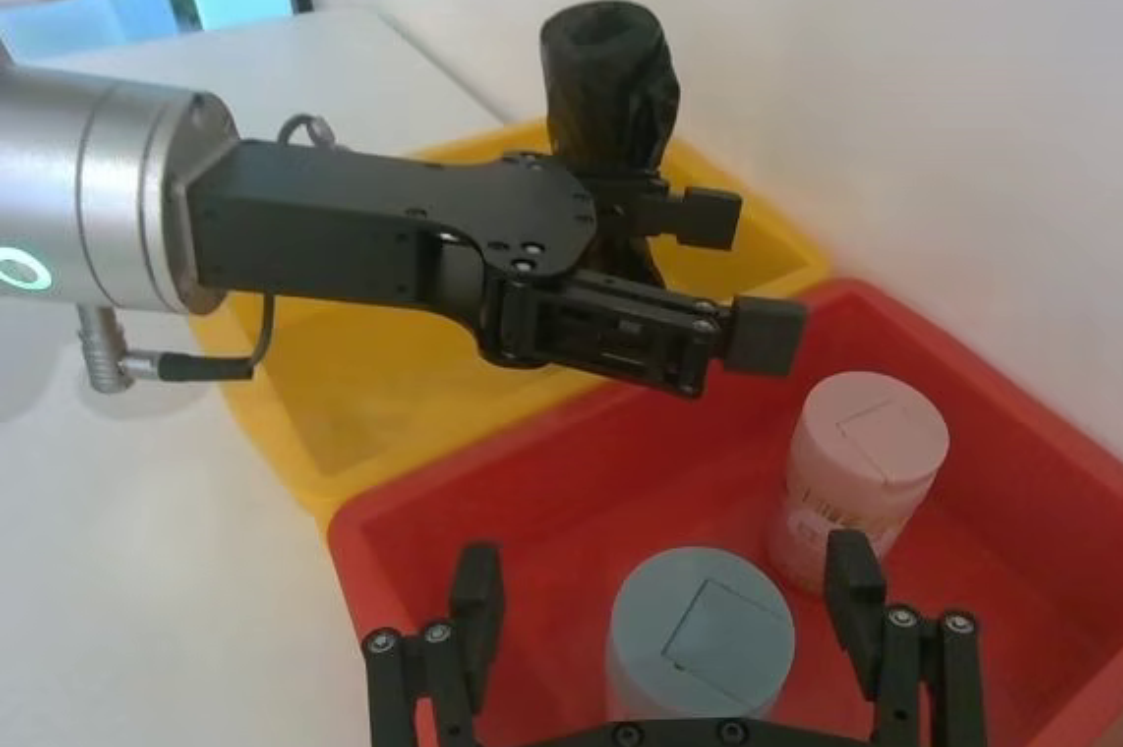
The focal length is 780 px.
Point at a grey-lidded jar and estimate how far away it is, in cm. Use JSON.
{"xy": [699, 637], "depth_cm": 20.2}
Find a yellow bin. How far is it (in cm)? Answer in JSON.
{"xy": [396, 382], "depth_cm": 36.5}
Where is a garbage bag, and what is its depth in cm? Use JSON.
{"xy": [612, 85], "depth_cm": 27.0}
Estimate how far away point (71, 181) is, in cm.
16.8
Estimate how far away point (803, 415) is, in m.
0.26
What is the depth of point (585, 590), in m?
0.30
